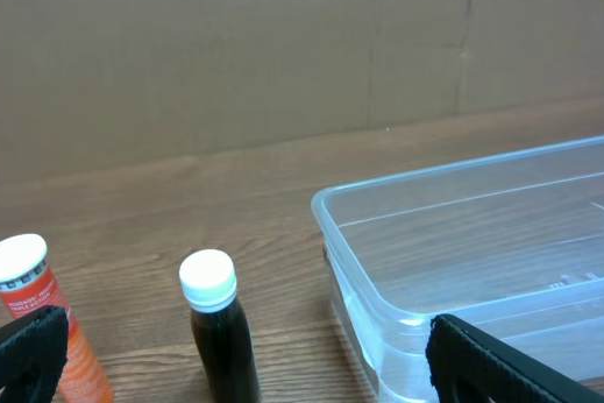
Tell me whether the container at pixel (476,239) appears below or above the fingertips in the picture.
Above.

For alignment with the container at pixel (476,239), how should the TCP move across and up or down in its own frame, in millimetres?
Right: 196 mm; down: 103 mm.

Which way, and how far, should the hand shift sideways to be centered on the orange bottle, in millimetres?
Left: 115 mm.

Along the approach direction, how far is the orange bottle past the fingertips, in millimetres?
Approximately 78 mm.

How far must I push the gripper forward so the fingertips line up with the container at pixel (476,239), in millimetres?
Approximately 201 mm.

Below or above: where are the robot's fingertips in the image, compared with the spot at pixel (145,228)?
Below.

